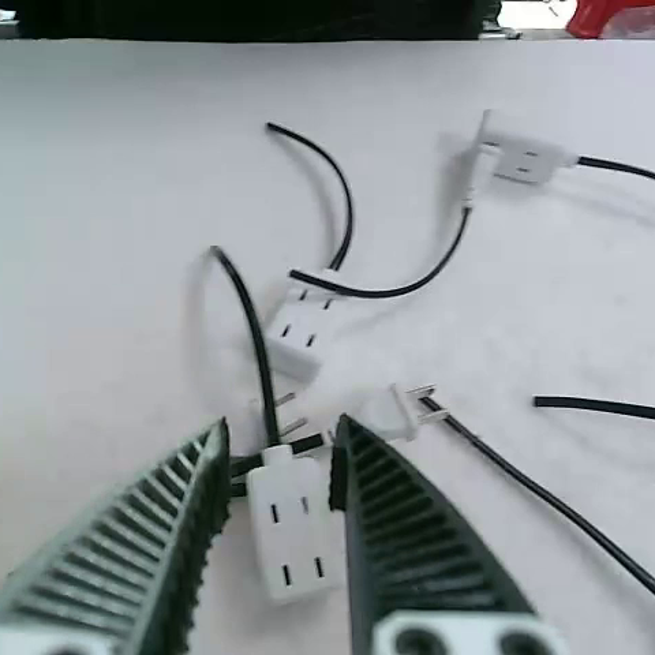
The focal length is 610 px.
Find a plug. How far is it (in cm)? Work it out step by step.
Position in the image: (287, 490)
Edge pixels: (281, 445), (302, 596)
Span in the image = √((302 - 281)² + (596 - 445)²) = 152 px
Physical span ≈ 6.1 cm
Depth = focal length · physical span / span in the image = 610 · 6.1 / 152 = 24.5 cm
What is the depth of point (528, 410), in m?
0.29
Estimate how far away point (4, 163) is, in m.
0.38
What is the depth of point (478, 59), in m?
0.43
